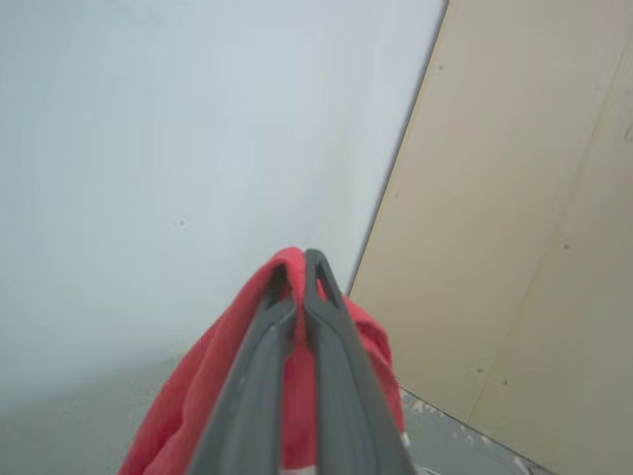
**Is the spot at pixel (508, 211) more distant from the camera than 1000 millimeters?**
no

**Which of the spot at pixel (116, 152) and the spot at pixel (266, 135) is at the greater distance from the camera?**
the spot at pixel (266, 135)

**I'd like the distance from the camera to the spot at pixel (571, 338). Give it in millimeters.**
743 millimeters

